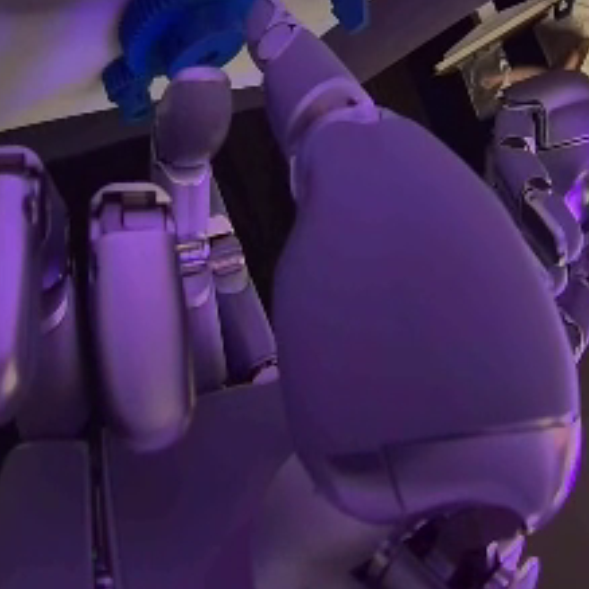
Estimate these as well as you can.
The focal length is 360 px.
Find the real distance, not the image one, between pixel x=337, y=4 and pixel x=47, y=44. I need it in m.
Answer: 0.142 m
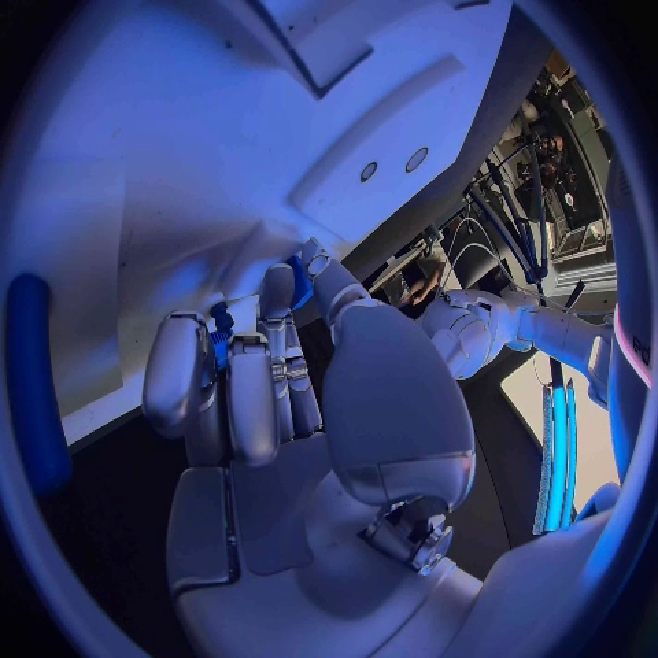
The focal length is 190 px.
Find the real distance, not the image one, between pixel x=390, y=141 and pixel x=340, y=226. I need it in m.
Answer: 0.062 m
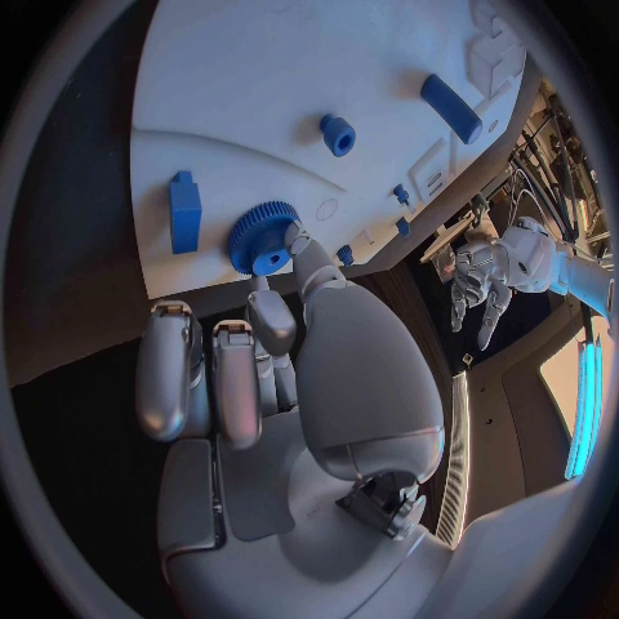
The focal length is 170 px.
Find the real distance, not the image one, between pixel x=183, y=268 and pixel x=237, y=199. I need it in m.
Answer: 0.060 m
